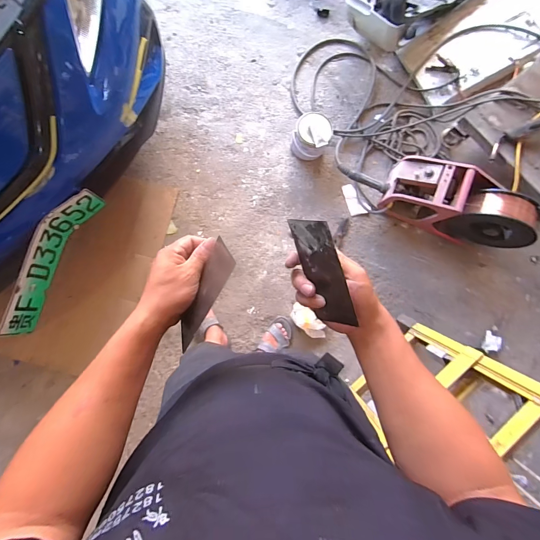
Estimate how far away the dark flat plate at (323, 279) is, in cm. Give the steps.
Edge pixels: (307, 220), (338, 323)
Actual span: about 13.1 cm
Span in pixels = sqrt((338 - 307)^2 + (323 - 220)^2) = 108 px
Focal length: about 300 px
Distance = focal length * actual span / span in pixels = 300 * 13.1 / 108 = 36.4 cm
